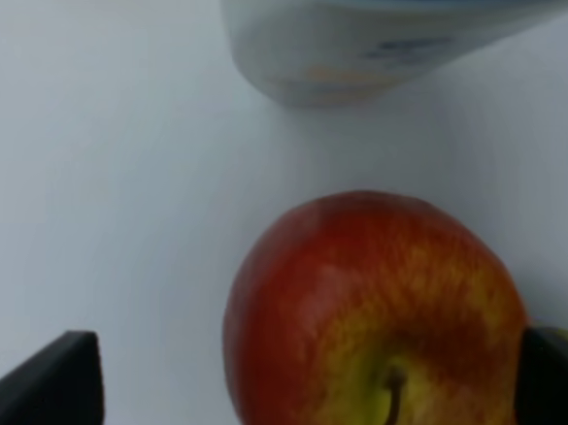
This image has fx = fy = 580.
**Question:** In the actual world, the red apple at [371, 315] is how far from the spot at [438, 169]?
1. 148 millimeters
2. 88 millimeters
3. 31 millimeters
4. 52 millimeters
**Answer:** 2

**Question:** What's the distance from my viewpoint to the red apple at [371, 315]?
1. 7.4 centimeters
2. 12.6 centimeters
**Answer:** 2

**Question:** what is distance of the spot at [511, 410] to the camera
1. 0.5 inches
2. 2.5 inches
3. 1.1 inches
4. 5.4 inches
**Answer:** 4

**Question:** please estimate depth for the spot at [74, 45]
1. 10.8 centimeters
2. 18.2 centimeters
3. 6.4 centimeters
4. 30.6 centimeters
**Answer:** 2

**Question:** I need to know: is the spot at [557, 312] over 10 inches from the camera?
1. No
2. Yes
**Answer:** 1

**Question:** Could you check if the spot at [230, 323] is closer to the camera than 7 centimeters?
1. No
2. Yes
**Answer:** 1

